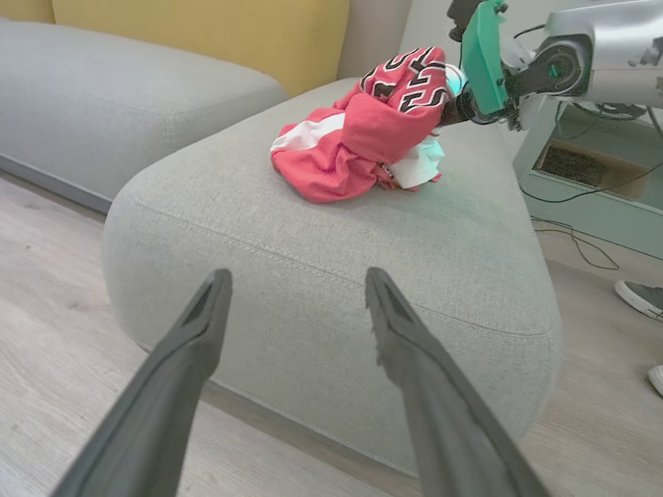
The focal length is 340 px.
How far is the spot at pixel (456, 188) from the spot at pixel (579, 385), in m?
0.570
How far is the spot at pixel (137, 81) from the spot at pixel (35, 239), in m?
0.444
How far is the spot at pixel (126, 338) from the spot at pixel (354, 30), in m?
1.168
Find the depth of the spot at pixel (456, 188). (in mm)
477
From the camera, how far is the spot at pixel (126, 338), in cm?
59.1
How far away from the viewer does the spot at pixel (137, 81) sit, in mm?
676
